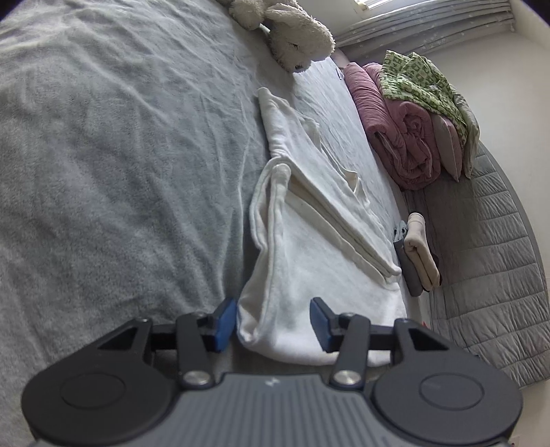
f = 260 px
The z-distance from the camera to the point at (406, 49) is 64.8 inches.
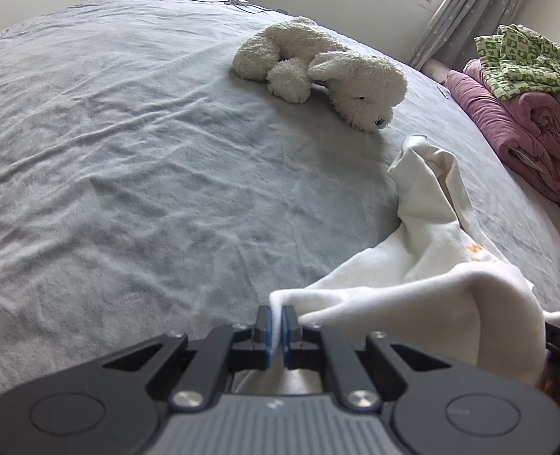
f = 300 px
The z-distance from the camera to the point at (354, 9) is 70.1 inches.
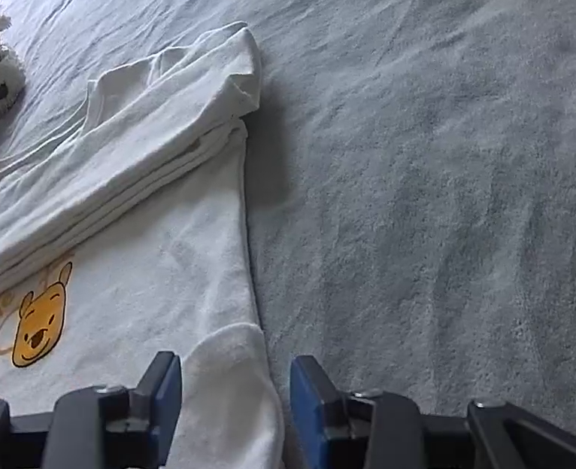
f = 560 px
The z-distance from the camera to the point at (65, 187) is 13.6 inches.
